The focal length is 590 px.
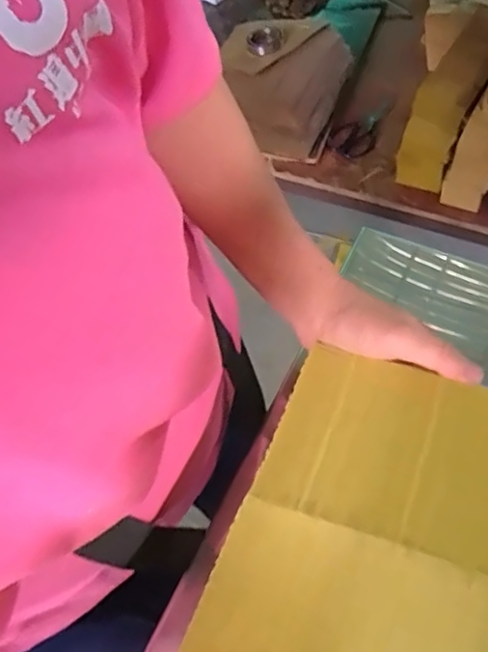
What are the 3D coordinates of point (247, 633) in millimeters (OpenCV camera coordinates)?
(5, 164, 343)

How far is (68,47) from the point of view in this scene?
0.198m

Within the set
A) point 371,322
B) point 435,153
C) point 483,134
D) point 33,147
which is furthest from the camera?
point 435,153

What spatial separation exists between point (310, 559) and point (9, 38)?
0.976 ft

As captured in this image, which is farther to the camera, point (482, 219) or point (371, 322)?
point (482, 219)

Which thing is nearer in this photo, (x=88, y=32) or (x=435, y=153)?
(x=88, y=32)

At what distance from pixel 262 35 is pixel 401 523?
1.074 m

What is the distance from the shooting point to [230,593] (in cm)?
35.4

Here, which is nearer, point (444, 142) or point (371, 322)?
point (371, 322)

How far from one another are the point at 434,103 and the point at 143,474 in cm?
83.4

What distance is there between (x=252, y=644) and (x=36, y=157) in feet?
0.900

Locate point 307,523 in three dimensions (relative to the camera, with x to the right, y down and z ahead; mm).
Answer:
(40, 114, 360)

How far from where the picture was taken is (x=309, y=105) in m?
1.153

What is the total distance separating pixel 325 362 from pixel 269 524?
10.7 centimetres

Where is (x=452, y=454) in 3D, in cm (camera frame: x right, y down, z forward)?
(12.9, 7.8, 35.5)

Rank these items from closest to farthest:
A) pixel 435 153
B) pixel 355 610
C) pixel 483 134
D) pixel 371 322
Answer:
pixel 355 610 < pixel 371 322 < pixel 483 134 < pixel 435 153

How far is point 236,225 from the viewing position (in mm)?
398

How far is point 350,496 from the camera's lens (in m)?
0.361

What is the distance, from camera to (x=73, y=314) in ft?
0.739

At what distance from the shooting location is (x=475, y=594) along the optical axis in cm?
32.4

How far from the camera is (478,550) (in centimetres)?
33.3

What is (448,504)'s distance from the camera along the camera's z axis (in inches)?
13.59

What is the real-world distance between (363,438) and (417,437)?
3.4 cm
